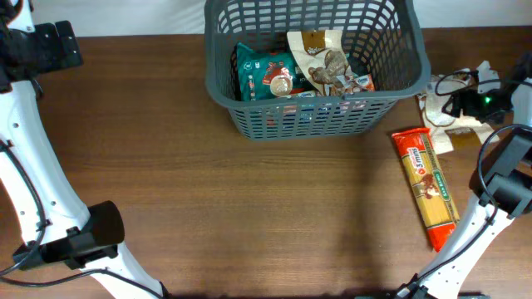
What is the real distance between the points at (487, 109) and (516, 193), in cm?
32.0
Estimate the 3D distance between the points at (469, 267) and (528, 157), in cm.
20.7
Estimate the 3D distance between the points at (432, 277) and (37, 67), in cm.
71.6
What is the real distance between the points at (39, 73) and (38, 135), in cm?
18.1
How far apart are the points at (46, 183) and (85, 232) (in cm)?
7.0
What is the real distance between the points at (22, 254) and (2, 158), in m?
0.113
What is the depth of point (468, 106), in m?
0.880
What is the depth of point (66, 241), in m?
0.495
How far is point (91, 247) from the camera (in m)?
0.447
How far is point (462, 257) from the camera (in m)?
0.648
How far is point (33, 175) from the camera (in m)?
0.417
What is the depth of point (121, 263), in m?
0.562
